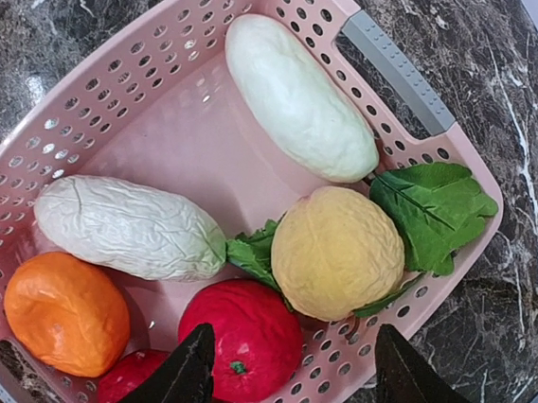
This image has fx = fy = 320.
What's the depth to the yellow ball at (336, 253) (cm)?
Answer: About 15.0 cm from the camera.
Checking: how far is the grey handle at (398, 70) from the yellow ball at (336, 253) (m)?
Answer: Best guess: 0.097 m.
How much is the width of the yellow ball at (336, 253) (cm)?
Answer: I'd estimate 7.0 cm.
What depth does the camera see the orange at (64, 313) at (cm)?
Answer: Maybe 13.5 cm.
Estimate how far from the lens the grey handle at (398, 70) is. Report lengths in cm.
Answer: 15.6 cm from the camera.
